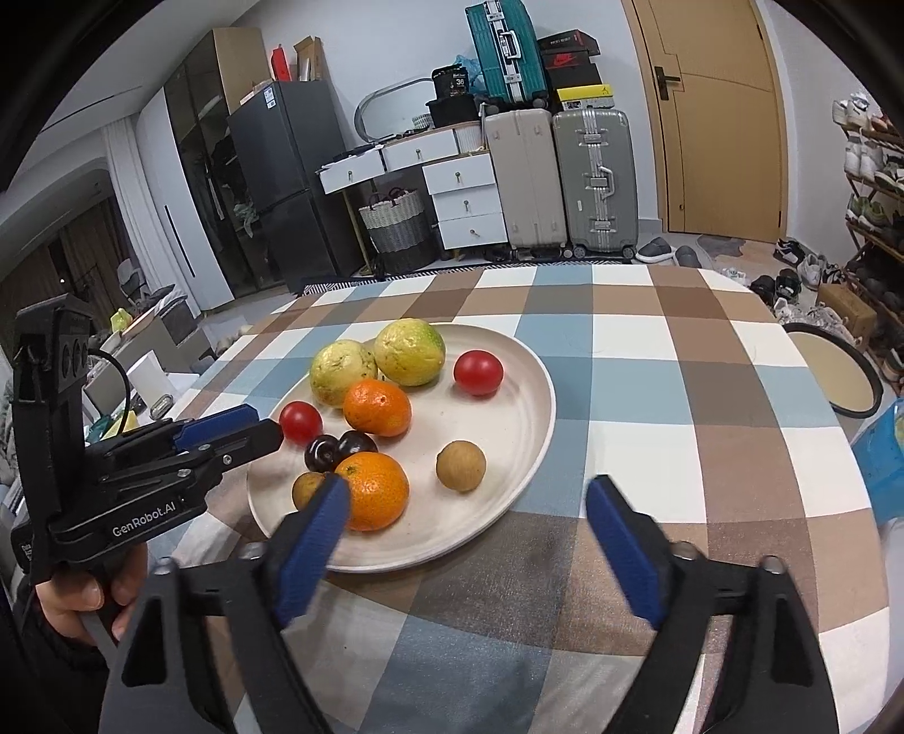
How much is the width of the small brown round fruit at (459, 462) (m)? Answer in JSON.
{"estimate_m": 0.024}
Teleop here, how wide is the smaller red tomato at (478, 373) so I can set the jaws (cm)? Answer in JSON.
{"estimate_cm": 3.1}
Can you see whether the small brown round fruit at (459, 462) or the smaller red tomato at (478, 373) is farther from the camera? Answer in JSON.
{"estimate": "smaller red tomato"}
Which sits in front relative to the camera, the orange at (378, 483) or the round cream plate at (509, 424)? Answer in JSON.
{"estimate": "orange"}
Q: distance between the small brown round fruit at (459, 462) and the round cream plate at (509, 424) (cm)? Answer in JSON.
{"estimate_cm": 5.2}
